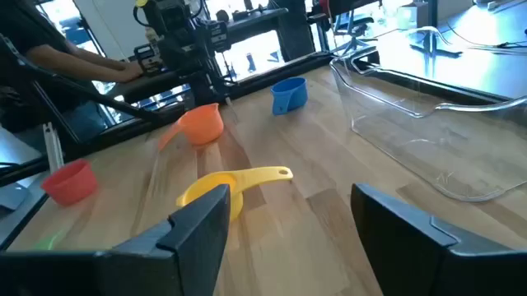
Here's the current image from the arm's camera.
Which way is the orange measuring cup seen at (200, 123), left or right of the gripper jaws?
Left.
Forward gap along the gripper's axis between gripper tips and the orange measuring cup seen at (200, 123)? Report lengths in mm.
401 millimetres.
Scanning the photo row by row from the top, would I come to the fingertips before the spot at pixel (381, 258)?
Yes.
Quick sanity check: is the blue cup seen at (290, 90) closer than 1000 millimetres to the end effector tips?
Yes.
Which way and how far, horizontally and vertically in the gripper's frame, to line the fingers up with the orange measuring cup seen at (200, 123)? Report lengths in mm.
143 millimetres left and 79 millimetres down.
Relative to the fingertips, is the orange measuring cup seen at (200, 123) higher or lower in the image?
Higher.
